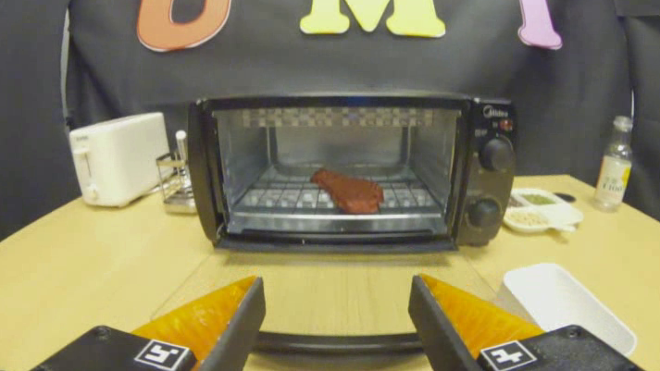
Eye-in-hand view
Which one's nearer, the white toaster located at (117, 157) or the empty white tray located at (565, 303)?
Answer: empty white tray
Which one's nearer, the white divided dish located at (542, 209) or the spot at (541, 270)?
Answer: spot at (541, 270)
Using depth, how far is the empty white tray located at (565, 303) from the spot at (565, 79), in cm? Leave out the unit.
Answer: 76.3
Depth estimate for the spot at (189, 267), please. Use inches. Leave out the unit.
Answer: 11.9
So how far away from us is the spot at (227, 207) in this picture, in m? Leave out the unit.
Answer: 0.318
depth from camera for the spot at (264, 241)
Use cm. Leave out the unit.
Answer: 31.7
